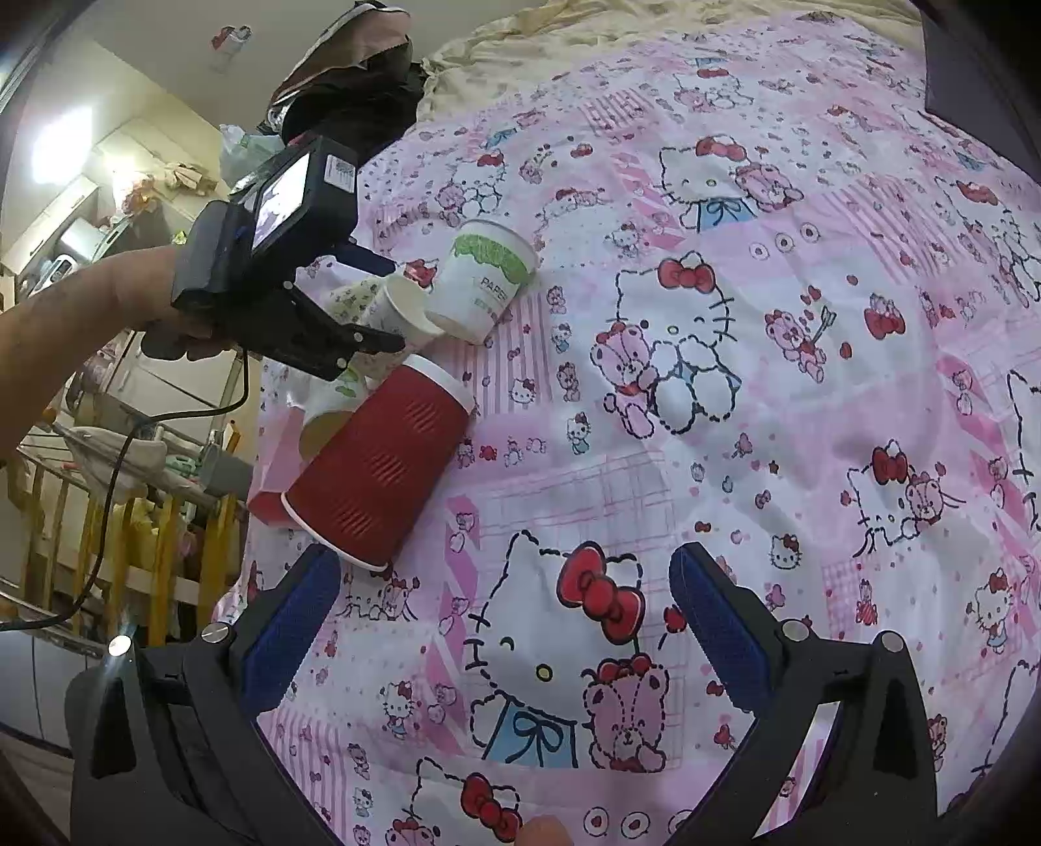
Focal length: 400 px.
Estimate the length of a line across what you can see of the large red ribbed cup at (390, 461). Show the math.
True size ≈ 7.1 cm
Opposite edges: (343, 425), (430, 492)
Size in the image = √((430 − 343)² + (492 − 425)²) = 110 px
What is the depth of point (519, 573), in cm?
21.8
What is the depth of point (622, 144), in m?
0.33
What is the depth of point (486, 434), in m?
0.28
